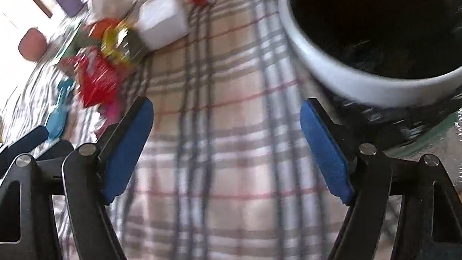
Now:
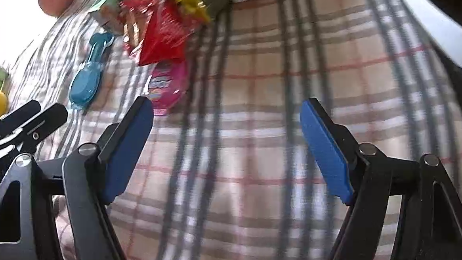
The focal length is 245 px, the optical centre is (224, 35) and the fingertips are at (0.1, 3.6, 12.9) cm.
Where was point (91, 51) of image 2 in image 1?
[58, 96]
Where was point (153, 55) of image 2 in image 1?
[93, 100]
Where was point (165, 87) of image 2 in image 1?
[102, 124]
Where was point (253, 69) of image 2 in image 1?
[162, 107]
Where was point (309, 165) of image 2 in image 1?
[190, 182]
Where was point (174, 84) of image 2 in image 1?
[108, 121]
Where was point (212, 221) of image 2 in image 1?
[131, 222]
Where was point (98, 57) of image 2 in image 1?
[64, 100]
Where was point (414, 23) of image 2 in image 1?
[293, 57]
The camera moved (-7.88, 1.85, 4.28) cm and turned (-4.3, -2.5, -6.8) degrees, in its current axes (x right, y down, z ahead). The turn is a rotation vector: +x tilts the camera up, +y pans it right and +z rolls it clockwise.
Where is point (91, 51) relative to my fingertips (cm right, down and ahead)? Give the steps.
In image 1: (58, 96)
Lens distortion: too large to triangulate
Estimated depth: about 27.8 cm
Right of the camera: about -17.0 cm
Down from the camera: about 2.1 cm
From the fingertips = (right, down, depth) - fingertips = (-17.0, 2.1, 27.8) - (0.1, 3.6, 12.9) = (-17.1, -1.5, 14.9) cm
Would the fingertips close on that exact spot? no
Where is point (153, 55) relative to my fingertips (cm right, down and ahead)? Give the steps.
In image 1: (93, 100)
Lens distortion: too large to triangulate
Estimated depth: about 19.7 cm
Right of the camera: about -5.9 cm
Down from the camera: about 1.6 cm
From the fingertips = (right, down, depth) - fingertips = (-5.9, 1.6, 19.7) - (0.1, 3.6, 12.9) = (-6.0, -2.0, 6.8) cm
Would the fingertips close on that exact spot? no
